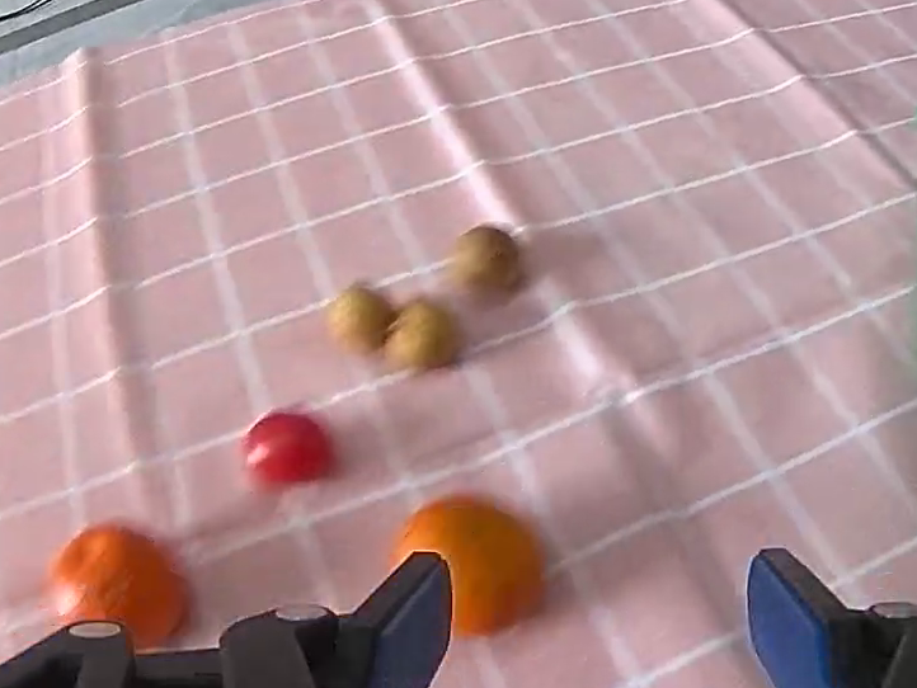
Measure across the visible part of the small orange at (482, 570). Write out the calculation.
Actual span ≈ 4.4 cm
Endpoints: (422, 507), (525, 614)
Span in the image = √((525 − 422)² + (614 − 507)²) = 149 px
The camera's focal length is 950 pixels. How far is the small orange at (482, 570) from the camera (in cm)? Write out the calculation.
Distance from the camera = focal length × actual span ÷ span in the image = 950 × 4.4 ÷ 149 = 28.1 cm
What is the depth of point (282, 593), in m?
0.29
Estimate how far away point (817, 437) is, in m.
0.34
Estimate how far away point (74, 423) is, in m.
0.33
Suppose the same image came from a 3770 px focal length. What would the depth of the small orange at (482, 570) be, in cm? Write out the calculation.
Distance from the camera = focal length × actual span ÷ span in the image = 3770 × 4.4 ÷ 149 = 111.3 cm
